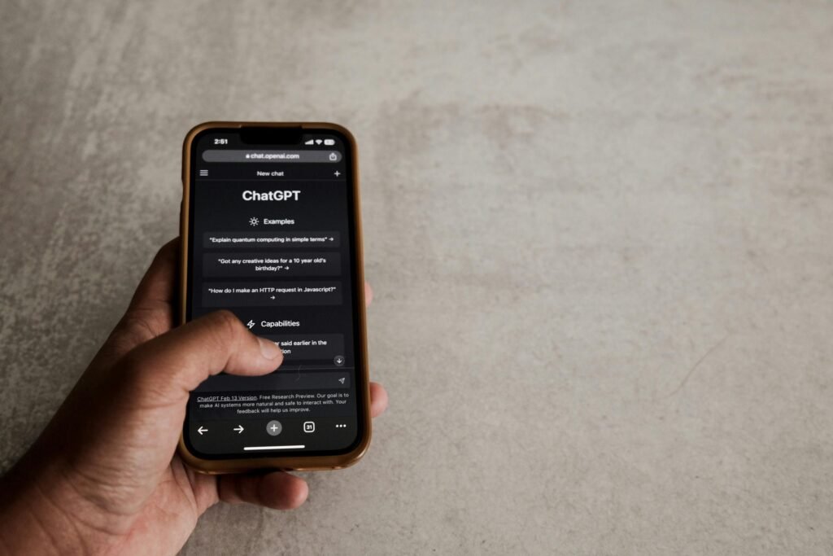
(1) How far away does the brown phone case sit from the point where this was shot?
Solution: It's 15.7 inches away.
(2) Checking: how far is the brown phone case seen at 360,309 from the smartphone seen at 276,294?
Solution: roughly 1.4 inches
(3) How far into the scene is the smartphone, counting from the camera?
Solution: Depth: 15.6 inches.
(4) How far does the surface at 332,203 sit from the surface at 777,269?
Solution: Approximately 9.0 inches.
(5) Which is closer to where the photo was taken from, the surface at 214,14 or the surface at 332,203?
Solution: That would be the surface at 332,203.
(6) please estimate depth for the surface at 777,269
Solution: The surface at 777,269 sits about 18.4 inches away.
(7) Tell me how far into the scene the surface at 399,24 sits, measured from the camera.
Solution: 20.7 inches or so.
